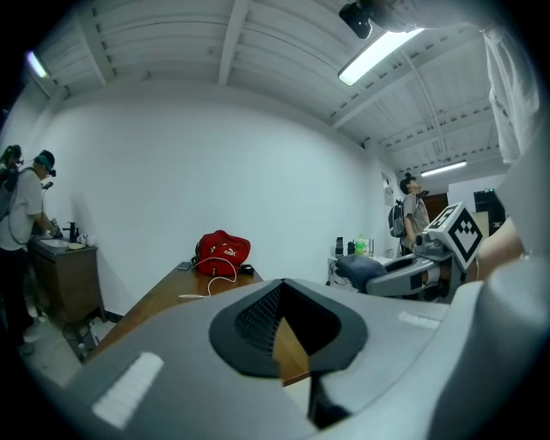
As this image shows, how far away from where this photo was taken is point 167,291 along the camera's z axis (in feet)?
1.440

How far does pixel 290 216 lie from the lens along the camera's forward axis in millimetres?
1305

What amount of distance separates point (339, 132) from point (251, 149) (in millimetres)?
1602

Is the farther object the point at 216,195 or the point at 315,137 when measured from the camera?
the point at 315,137

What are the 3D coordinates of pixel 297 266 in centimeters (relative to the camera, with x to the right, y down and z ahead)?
(20.7, 50.5, 130.6)

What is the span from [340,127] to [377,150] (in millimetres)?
873

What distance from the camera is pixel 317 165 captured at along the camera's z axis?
4.984ft

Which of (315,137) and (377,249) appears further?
(377,249)

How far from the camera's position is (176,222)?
89.7cm

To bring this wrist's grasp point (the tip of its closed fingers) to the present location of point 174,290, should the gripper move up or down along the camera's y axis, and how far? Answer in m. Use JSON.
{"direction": "down", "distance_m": 0.285}

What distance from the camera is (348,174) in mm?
1768

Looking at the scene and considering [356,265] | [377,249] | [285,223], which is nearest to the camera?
[356,265]

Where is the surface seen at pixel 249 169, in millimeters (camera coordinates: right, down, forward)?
(-268, -465, 1171)

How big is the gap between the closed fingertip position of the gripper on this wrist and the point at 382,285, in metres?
0.139

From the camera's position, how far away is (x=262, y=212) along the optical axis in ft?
3.911

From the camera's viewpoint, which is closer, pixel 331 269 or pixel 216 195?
pixel 216 195

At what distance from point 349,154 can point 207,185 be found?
209.8cm

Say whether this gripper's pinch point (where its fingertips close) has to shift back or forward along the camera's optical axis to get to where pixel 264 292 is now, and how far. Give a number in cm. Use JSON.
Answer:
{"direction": "back", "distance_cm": 2.1}

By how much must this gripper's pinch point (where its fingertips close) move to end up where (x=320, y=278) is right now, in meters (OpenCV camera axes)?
(0.489, 0.659, 1.308)

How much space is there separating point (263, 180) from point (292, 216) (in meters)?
0.463

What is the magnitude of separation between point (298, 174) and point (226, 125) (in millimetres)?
929

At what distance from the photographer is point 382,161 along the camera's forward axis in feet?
6.569

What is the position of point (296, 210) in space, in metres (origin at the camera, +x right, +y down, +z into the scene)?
(0.187, -0.090, 1.339)

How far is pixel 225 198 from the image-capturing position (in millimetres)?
1067

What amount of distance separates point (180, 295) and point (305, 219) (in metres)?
1.231

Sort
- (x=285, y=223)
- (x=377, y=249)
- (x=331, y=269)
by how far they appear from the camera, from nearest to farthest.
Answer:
(x=285, y=223), (x=331, y=269), (x=377, y=249)

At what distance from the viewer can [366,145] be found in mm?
2080
